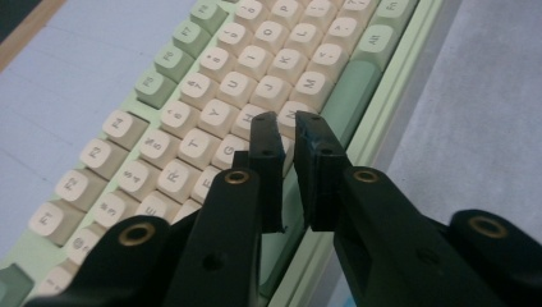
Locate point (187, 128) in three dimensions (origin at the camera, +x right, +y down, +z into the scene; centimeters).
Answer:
(-4.4, -1.4, 14.4)

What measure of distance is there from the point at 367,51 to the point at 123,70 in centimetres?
19.3

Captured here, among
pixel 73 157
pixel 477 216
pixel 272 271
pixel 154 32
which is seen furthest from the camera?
pixel 154 32

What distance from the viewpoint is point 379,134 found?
0.128m

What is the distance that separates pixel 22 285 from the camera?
130 mm

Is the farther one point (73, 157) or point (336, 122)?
point (73, 157)

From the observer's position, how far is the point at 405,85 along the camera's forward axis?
13.8 centimetres

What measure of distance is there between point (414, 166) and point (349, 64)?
6.1cm

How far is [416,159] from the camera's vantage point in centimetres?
13.8

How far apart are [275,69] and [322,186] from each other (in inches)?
3.30

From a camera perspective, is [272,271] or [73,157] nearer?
[272,271]

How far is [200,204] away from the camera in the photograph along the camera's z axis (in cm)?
12.9

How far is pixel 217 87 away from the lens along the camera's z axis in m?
0.153

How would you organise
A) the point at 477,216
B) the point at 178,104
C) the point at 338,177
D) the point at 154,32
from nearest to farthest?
the point at 477,216
the point at 338,177
the point at 178,104
the point at 154,32

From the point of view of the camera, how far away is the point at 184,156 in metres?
0.138

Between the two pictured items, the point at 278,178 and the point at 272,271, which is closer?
the point at 278,178

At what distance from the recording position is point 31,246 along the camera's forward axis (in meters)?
0.140

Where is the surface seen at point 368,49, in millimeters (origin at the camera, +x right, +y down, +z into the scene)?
(48, -53, 138)

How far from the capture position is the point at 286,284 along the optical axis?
11.1 cm

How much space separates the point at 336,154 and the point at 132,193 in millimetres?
103

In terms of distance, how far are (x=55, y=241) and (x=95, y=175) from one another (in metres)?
0.036

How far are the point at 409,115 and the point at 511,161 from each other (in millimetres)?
49

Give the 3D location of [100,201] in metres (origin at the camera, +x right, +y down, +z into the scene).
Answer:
(-0.084, 0.023, 0.133)
